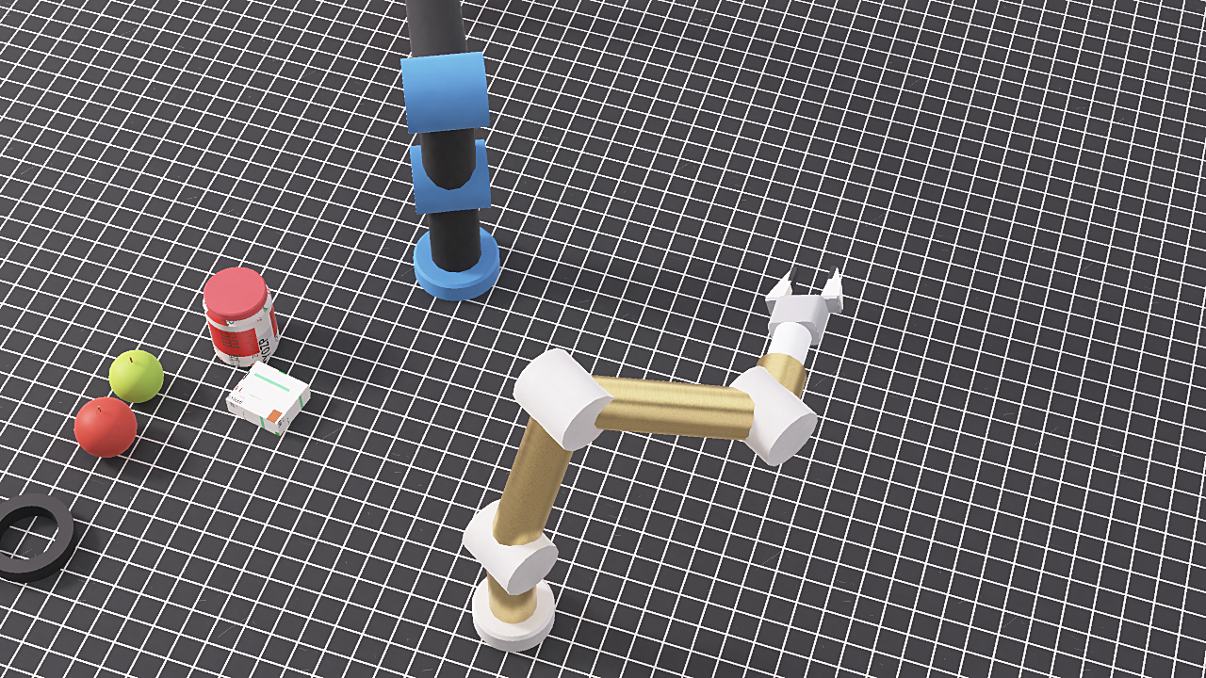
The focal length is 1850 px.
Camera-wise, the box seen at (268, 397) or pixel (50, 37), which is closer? the box seen at (268, 397)
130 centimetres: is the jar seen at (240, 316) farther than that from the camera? yes
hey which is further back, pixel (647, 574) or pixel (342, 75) pixel (342, 75)
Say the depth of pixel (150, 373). 236 centimetres
